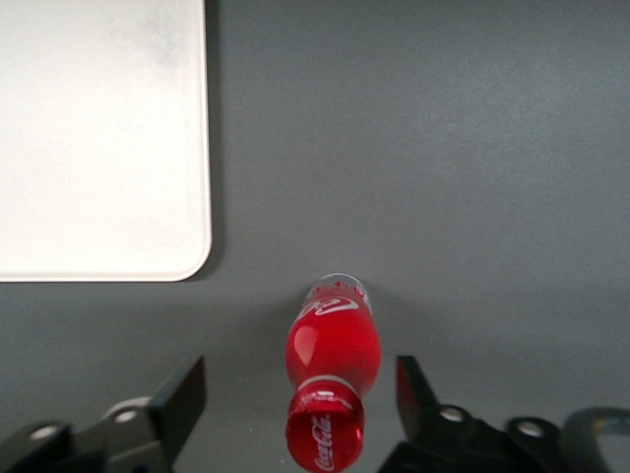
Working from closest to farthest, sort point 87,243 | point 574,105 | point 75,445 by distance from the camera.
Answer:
point 75,445 < point 574,105 < point 87,243

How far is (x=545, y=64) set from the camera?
289mm

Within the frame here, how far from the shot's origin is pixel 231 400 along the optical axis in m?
0.32

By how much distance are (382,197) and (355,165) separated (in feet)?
0.11

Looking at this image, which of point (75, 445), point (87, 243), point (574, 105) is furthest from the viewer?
point (87, 243)

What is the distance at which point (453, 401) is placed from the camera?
1.020ft

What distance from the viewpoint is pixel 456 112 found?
294mm

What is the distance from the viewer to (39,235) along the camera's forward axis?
316 millimetres

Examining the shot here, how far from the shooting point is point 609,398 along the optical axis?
0.30m

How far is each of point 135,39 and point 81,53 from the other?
0.152 feet

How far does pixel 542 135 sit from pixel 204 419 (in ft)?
1.18

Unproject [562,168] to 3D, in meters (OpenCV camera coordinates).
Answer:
(0.190, -0.053, 0.294)

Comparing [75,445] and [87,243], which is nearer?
[75,445]

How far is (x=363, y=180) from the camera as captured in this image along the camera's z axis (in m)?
0.30

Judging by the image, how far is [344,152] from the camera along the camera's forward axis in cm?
30.1

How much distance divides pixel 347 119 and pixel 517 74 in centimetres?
13.5

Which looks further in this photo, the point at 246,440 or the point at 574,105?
the point at 246,440

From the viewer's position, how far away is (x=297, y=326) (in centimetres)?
20.7

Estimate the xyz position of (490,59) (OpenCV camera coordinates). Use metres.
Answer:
(0.132, -0.137, 0.290)

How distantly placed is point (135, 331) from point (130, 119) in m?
0.18

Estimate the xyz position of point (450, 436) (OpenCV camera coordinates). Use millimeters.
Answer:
(31, 47, 90)

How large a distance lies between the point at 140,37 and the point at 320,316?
0.27m

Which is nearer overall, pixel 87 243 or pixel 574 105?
pixel 574 105
